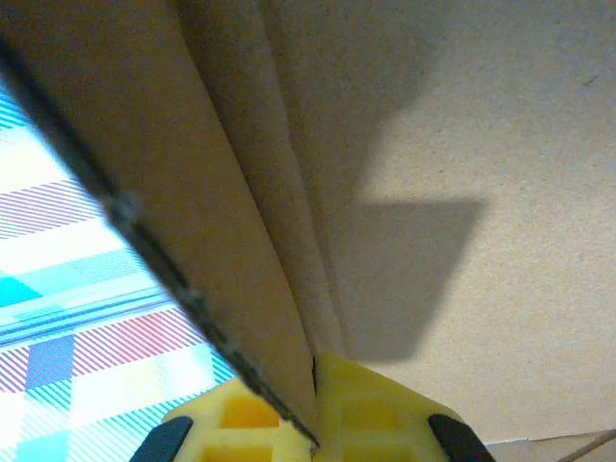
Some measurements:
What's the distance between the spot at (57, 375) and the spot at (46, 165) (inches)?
17.9

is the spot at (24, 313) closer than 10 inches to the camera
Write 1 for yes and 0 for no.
0

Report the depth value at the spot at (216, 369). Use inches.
27.5

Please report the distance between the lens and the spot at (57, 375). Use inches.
27.8

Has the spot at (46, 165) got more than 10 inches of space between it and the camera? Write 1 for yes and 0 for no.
1

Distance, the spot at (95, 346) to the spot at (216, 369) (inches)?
9.8

